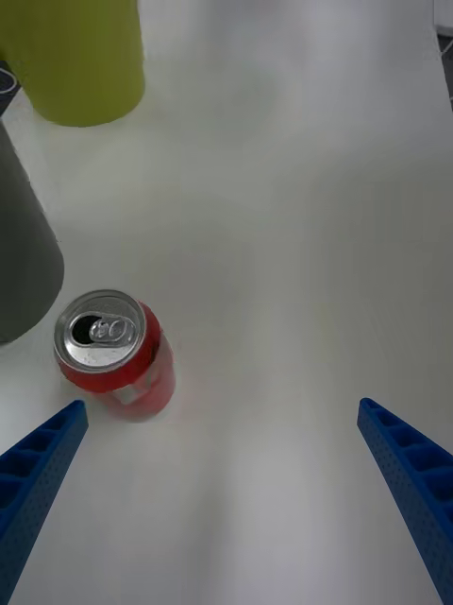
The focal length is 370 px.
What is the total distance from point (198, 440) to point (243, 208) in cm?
25.6

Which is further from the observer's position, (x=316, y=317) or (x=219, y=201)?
(x=219, y=201)

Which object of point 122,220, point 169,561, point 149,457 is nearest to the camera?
point 169,561

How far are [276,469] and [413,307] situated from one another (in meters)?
0.212

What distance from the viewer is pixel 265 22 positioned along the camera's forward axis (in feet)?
2.003

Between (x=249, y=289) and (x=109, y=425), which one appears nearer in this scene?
(x=109, y=425)

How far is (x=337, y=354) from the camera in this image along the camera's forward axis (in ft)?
1.145

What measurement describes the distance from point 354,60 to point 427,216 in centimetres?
31.1

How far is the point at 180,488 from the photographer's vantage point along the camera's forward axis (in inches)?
11.53

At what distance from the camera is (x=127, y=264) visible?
1.269 feet

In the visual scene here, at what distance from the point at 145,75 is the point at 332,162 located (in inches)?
11.93

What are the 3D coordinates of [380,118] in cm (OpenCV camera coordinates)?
(21.6, -25.7, 50.9)

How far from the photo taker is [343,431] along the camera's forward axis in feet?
1.040

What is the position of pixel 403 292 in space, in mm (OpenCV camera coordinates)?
(185, -13, 383)

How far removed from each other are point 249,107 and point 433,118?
0.258 metres

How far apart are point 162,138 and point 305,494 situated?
43.3 cm

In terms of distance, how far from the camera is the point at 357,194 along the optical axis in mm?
444

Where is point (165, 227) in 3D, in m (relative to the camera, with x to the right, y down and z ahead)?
(-0.066, -0.085, 0.411)

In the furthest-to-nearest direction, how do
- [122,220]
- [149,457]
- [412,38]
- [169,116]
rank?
[412,38]
[169,116]
[122,220]
[149,457]

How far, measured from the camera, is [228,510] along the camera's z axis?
0.941ft

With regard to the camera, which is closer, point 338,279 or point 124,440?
point 124,440

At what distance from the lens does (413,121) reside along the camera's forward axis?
50.9cm

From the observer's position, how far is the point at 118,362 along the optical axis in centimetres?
21.1
